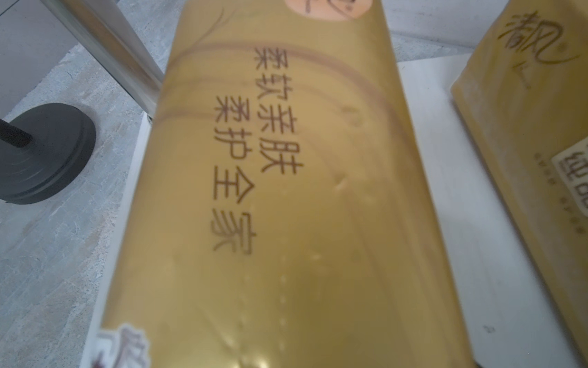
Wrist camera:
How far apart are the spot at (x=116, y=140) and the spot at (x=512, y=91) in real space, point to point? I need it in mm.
341 mm
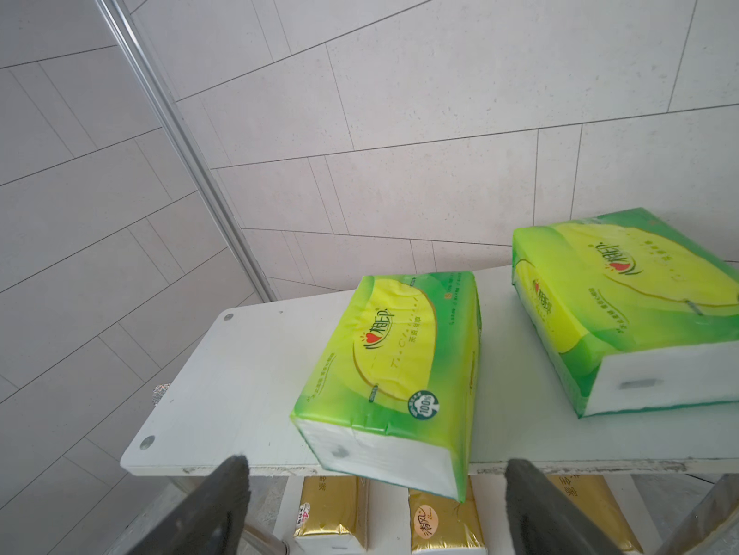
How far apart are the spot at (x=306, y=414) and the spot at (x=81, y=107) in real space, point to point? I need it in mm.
683 mm
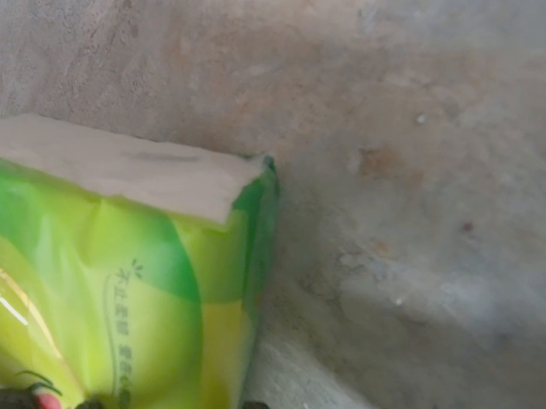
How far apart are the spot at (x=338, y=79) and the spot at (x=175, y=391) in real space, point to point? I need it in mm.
80 mm
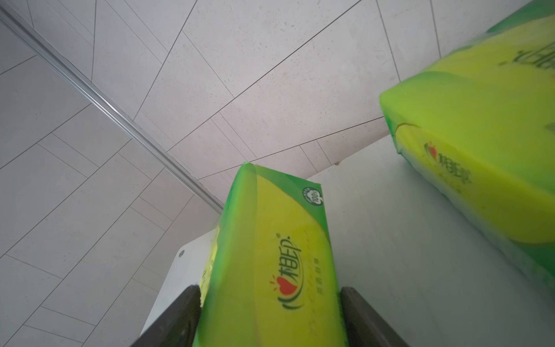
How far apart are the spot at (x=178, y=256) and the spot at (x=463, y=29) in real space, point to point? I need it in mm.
451 mm
